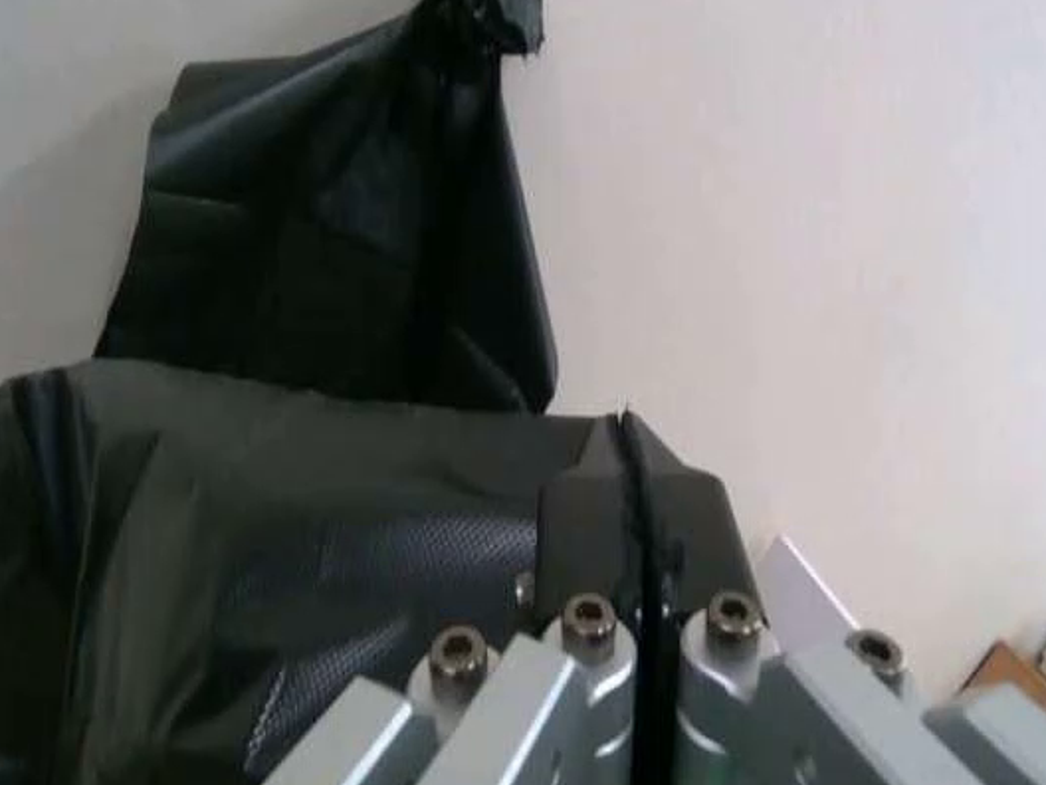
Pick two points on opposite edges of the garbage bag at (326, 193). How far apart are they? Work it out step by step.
Real size ≈ 21.2 cm
Endpoints: (143, 193), (520, 193)
Size in pixels = 520 − 143 = 377 px
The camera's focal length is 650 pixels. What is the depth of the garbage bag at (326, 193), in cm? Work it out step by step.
Distance from the camera = focal length × real size ÷ size in pixels = 650 × 21.2 ÷ 377 = 36.6 cm
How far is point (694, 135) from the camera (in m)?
0.53
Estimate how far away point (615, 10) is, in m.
0.45
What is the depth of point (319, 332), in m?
0.41
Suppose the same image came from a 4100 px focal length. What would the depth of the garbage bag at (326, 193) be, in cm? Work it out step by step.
Distance from the camera = focal length × real size ÷ size in pixels = 4100 × 21.2 ÷ 377 = 230.6 cm
